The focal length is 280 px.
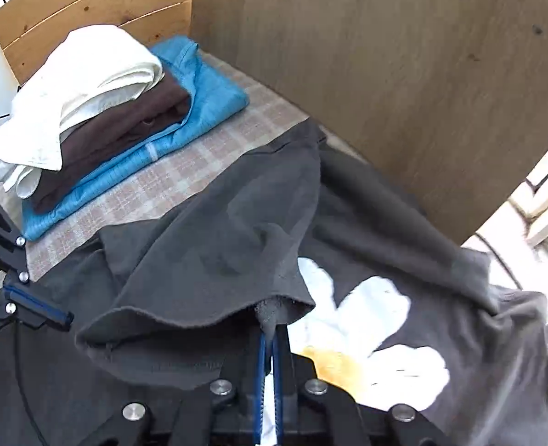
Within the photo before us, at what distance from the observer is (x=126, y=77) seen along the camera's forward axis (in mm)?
255

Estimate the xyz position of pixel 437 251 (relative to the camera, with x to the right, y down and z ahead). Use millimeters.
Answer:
(156, 23, 236)

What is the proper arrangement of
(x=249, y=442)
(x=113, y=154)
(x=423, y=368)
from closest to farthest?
(x=249, y=442) → (x=423, y=368) → (x=113, y=154)

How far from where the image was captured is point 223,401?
0.218 ft

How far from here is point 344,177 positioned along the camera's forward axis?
10.78 inches

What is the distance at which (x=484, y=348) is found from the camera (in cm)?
20.3

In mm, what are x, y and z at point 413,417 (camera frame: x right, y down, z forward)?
(39, 51, 56)

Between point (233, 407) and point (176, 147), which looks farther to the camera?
point (176, 147)

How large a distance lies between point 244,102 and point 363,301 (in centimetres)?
28.3

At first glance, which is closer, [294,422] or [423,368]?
[294,422]

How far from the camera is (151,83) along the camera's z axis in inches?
11.09

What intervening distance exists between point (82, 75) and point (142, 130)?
0.12m

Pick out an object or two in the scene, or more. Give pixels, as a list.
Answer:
- wooden panel (405, 65)

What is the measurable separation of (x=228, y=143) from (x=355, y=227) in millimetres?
180

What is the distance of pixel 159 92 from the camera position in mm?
290

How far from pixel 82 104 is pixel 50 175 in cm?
8.8

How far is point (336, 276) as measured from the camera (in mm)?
246

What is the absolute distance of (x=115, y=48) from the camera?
0.28 metres
